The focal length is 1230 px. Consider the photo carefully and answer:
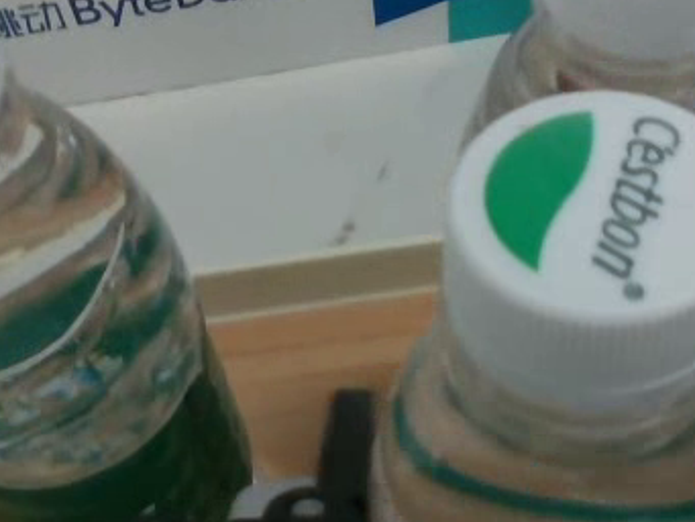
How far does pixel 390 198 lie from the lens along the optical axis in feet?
1.237

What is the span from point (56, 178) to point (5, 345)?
0.027 meters

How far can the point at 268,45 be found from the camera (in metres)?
0.397

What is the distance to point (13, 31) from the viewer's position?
378 mm

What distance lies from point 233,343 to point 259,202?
0.054m

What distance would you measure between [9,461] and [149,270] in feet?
0.136

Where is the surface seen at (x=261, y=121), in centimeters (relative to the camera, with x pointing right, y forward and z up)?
(-2.8, 39.7, 4.5)

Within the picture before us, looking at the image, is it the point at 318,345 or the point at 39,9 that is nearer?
the point at 318,345

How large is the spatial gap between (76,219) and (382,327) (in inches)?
6.56

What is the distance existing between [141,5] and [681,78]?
0.713ft

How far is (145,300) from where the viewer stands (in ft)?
0.676

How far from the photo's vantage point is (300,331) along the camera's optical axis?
1.137ft

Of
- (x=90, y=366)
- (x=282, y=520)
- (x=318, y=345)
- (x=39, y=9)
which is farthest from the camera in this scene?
(x=39, y=9)

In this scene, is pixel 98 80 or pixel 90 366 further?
pixel 98 80

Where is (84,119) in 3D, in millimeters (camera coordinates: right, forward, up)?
(-86, 404, 46)

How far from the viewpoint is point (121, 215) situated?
0.652ft

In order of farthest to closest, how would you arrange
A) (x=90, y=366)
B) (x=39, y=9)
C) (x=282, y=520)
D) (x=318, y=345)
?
(x=39, y=9), (x=318, y=345), (x=90, y=366), (x=282, y=520)

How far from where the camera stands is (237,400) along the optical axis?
334mm

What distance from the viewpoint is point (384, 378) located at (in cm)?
33.5

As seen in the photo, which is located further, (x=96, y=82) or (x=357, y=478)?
(x=96, y=82)

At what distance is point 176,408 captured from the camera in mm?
228

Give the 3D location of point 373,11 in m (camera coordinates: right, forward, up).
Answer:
(0.008, 0.393, 0.079)

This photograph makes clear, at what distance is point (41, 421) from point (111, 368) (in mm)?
14
